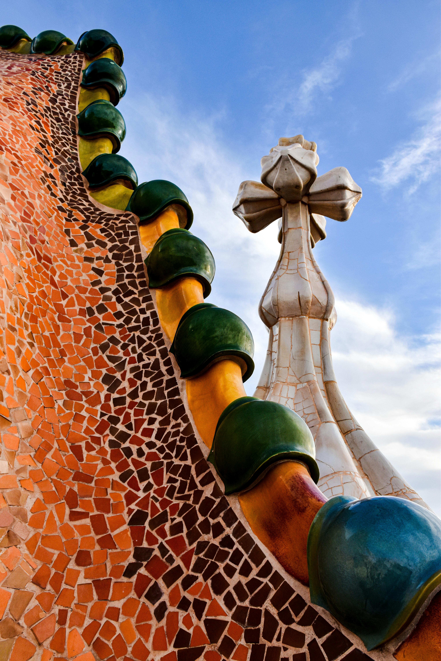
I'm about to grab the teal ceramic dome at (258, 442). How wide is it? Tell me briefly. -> The real width of the teal ceramic dome at (258, 442) is roughly 1.5 feet.
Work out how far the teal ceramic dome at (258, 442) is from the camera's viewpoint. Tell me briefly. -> The camera sees the teal ceramic dome at (258, 442) at a depth of 10.1 feet.
